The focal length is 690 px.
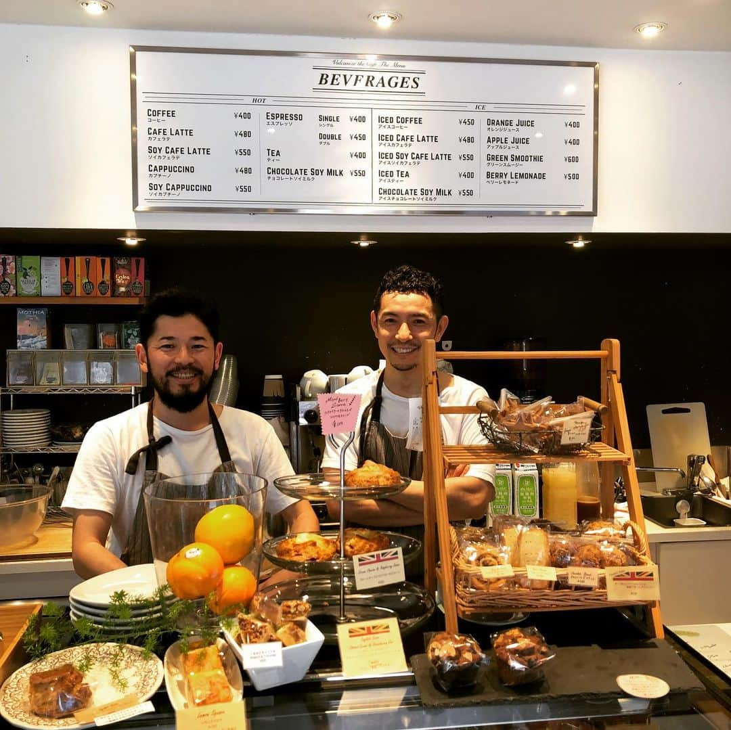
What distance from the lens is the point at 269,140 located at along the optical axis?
263 cm

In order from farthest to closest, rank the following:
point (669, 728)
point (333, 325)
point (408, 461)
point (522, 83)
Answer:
point (333, 325) → point (522, 83) → point (408, 461) → point (669, 728)

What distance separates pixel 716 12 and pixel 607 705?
242cm

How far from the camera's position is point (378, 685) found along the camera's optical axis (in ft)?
3.83

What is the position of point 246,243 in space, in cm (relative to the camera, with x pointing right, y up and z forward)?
(-53, 54, 306)

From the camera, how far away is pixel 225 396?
3.07 m

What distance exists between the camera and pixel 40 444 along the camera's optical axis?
301 cm

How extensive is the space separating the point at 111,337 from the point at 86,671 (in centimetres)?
209

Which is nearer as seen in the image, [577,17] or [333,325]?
[577,17]

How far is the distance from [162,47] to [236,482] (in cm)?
188

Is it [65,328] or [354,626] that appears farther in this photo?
[65,328]

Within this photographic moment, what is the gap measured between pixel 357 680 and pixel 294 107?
6.99 ft

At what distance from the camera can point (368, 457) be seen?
2252 mm

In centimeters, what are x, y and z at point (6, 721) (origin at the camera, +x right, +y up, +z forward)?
(-55, -55, 106)

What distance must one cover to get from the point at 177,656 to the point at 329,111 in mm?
2107

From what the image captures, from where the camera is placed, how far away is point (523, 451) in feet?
4.54

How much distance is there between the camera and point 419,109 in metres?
2.69

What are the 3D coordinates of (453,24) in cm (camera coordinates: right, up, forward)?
(33, 126, 253)

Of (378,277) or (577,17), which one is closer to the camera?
(577,17)

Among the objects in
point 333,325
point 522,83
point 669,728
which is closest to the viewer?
point 669,728

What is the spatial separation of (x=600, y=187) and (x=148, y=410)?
1.96 metres

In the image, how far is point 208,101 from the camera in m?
2.60

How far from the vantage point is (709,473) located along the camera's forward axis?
3309 mm
